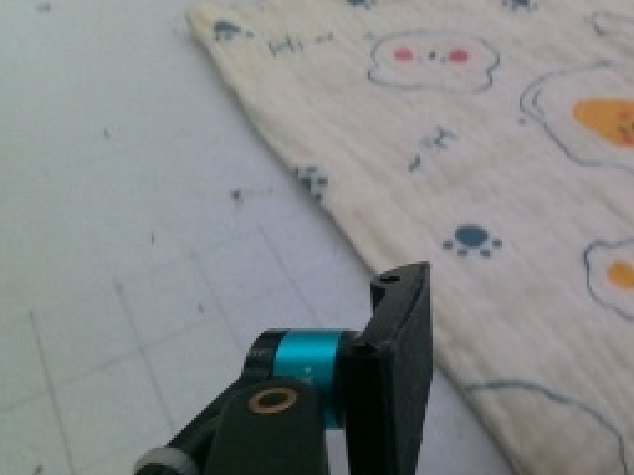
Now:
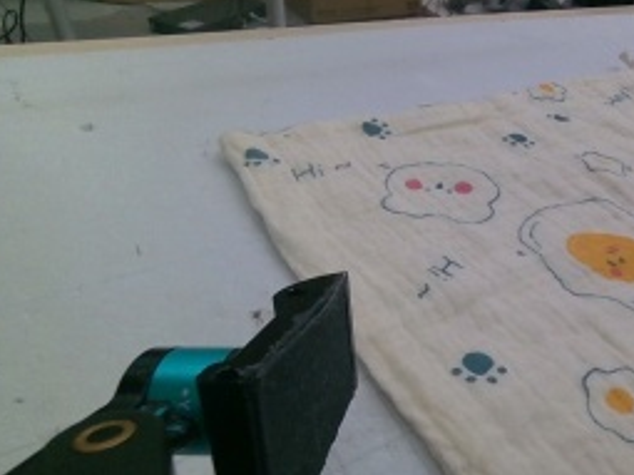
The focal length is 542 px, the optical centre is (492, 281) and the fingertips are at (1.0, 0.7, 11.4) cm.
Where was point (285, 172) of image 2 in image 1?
[261, 46]
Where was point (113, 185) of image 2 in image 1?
[75, 67]
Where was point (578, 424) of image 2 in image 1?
[575, 300]
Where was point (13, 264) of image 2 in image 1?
out of view
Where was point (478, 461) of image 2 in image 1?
[464, 337]
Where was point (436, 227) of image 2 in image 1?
[428, 98]
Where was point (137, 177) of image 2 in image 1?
[101, 58]
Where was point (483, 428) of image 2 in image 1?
[472, 304]
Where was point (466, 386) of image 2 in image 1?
[457, 260]
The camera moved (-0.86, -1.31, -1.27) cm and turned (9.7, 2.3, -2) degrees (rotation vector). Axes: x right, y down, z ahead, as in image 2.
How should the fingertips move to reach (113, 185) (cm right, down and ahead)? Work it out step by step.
Match in image 1: (75, 67)
Lens distortion: small
Without the rotation = (75, 67) rotated by (-9.7, -2.3, 2) degrees = (69, 148)
Shift in x = 69 - 113 = -44 px
Pixels from centre = 69 - 492 = -423 px
Depth = (focal length * move right - pixels from centre * move ahead) / shift = (542 * (-0.86) - (-423) * (-1.27)) / (-44) = (-466.12 - 537.21) / (-44) = -1003.33 / (-44) = 22.8 cm
Right of the camera ≈ -16.2 cm
Down from the camera ≈ -4.1 cm
Offset = (right, down, depth) - fingertips = (-16.2, -4.1, 22.8) - (1.0, 0.7, 11.4) = (-17.2, -4.8, 11.4) cm
Between the fingers? no
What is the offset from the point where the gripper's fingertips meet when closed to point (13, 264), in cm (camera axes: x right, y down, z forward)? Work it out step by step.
Match in image 1: out of view, so can't triangulate
Estimated depth ≈ 18.5 cm
Right of the camera ≈ -16.6 cm
Down from the camera ≈ -0.6 cm
Offset = (right, down, depth) - fingertips = (-16.6, -0.6, 18.5) - (1.0, 0.7, 11.4) = (-17.6, -1.3, 7.1) cm
Between the fingers? no
